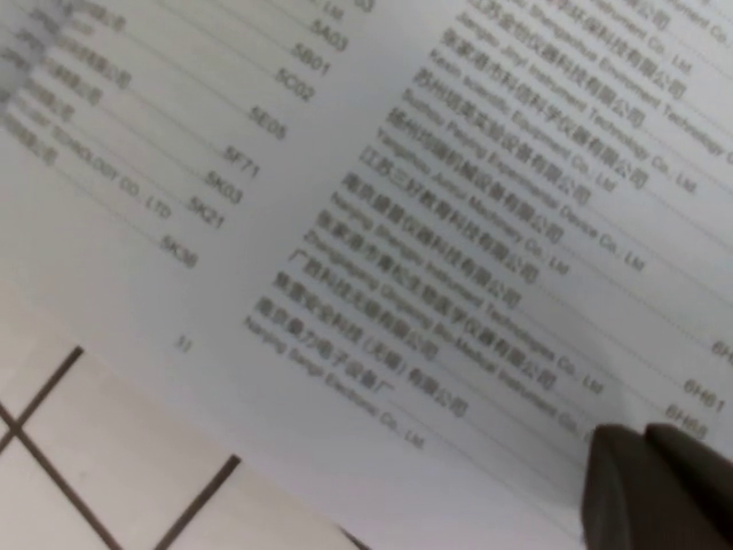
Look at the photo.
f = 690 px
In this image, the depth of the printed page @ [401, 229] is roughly 14 cm.
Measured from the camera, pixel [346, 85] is 15 cm away.
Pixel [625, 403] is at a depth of 13 cm.
